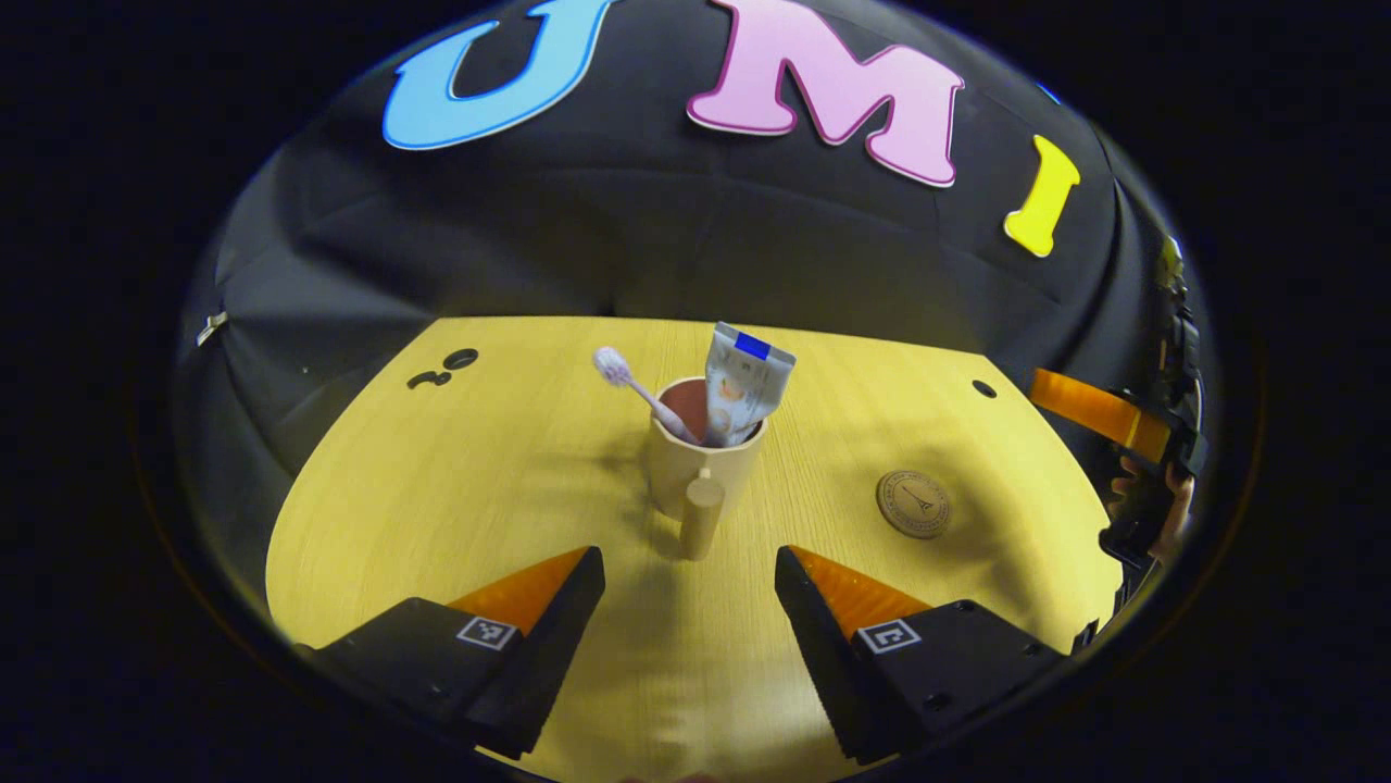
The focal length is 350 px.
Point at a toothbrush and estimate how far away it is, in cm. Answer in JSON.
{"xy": [611, 362], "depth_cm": 15.7}
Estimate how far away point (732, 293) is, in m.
0.455
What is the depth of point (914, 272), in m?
0.399
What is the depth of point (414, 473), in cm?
24.8
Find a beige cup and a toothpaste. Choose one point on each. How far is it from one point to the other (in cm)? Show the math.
Beige cup: pixel (688, 493), depth ~ 16.6 cm
Toothpaste: pixel (746, 365), depth ~ 17.9 cm
Offset across the image ~ 7.8 cm
Depth offset = 17.9 - 16.6 = 1.3 cm
Distance = sqrt(offset across the image**2 + depth offset**2) = sqrt(7.8**2 + 1.3**2) = 7.9 cm
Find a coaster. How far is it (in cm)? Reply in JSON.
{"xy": [915, 507], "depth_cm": 27.0}
